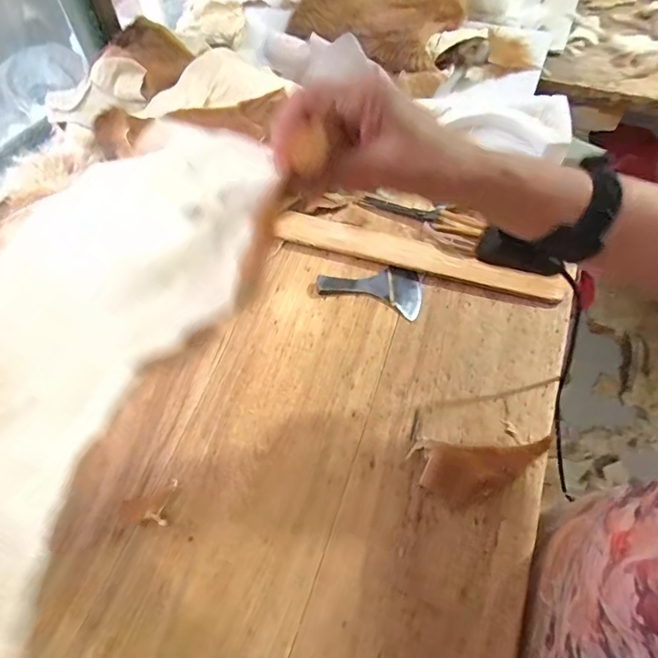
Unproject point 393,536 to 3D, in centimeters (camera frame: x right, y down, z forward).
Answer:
(5.8, 18.8, 40.7)

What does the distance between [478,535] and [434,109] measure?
23.04 inches

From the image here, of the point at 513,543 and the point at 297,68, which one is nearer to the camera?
the point at 513,543

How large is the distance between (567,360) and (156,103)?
66.1 cm

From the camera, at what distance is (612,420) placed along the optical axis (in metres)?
1.364

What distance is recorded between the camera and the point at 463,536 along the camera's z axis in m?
0.402

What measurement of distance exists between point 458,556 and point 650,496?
17.4cm

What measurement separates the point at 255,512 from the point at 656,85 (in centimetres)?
88.9

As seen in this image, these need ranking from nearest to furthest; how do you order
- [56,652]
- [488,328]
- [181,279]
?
[181,279]
[56,652]
[488,328]

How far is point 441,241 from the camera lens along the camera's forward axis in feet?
1.936

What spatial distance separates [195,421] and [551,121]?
63.0 cm

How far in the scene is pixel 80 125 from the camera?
69.4 centimetres

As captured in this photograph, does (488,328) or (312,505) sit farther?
(488,328)

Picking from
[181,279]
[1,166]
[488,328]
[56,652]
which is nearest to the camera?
[181,279]

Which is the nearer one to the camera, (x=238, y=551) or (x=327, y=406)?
(x=238, y=551)

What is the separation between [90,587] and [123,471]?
9.8 cm

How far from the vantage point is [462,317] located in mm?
548

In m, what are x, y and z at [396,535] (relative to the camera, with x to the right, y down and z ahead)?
(0.061, 0.187, 0.407)

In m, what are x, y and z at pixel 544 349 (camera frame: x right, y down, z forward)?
(0.246, 0.023, 0.513)

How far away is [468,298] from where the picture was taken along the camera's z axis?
561 millimetres

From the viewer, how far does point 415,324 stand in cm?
54.6

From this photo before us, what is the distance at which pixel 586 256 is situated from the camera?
317 mm

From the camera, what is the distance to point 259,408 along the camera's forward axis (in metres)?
0.477
